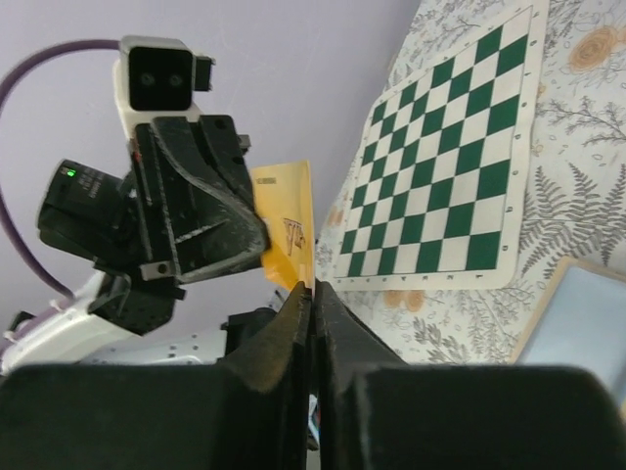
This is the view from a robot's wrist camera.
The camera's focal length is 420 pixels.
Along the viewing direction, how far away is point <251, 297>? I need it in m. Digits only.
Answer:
0.820
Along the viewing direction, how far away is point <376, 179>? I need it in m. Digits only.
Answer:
0.619
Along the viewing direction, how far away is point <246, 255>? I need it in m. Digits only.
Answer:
0.202
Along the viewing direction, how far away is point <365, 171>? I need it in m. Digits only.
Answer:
0.662
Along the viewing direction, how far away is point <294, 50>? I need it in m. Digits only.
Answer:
0.739
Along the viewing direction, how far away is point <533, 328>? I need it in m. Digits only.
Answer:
0.308
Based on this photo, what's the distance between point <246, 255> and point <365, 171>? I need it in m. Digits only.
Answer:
0.485
